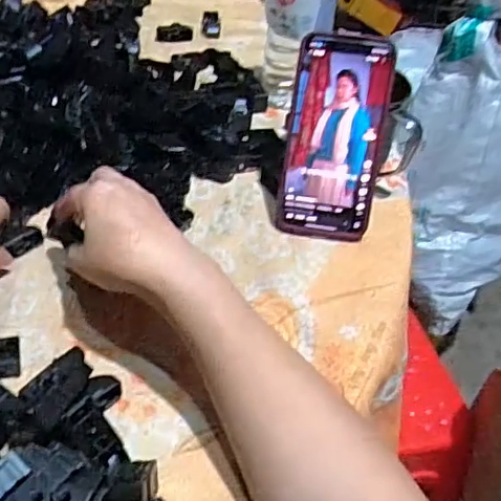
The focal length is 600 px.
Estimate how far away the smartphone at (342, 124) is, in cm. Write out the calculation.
Edges: (349, 35), (321, 238)
True size across the view: about 16.7 cm
Apparent size = sqrt((349 - 321)^2 + (238 - 35)^2) = 205 px
Distance from the camera = focal length * true size / apparent size = 600 * 16.7 / 205 = 48.9 cm
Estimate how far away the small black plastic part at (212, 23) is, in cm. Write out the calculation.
Edges: (211, 11), (211, 38)
True size across the view: about 3.5 cm
Apparent size = 38 - 11 = 27 px
Distance from the camera = focal length * true size / apparent size = 600 * 3.5 / 27 = 77.8 cm
